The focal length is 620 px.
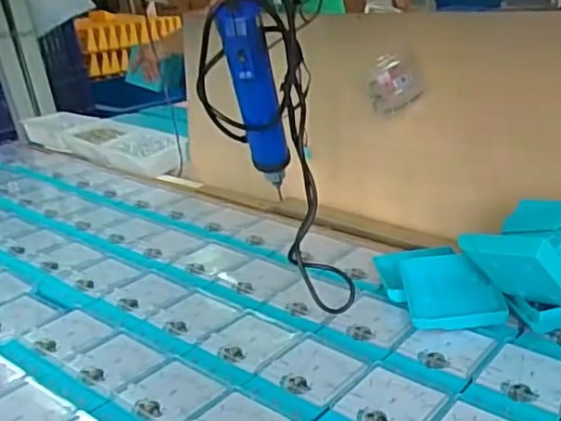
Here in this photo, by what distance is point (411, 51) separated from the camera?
85.8 cm

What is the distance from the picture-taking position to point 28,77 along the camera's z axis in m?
1.632

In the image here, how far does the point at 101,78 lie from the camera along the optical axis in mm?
2724

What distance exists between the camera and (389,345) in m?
0.692

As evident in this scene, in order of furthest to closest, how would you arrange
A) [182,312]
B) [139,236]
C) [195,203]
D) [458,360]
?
[195,203] → [139,236] → [182,312] → [458,360]

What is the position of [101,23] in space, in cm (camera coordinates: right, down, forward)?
(-69.6, -74.4, 274.9)

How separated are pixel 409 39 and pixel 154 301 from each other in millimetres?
496

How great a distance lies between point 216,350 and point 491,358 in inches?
12.49

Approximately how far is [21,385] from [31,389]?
0.016 meters

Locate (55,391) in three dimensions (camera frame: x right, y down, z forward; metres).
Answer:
(-0.237, 0.199, 0.700)

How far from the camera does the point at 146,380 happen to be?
693 mm

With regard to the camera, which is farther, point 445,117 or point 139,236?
point 139,236

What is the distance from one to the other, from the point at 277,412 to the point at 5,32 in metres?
1.294

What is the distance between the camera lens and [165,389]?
0.672 m

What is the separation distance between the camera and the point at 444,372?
24.82 inches

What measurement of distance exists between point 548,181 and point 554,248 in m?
0.263

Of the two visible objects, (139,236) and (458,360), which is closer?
(458,360)

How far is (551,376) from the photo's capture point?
1.951 ft

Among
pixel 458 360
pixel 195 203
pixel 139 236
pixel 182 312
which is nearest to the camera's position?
pixel 458 360

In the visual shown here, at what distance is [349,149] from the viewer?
0.981m

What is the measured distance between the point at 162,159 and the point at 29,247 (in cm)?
35.5

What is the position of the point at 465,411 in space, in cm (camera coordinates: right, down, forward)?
(18.2, 19.8, 56.9)
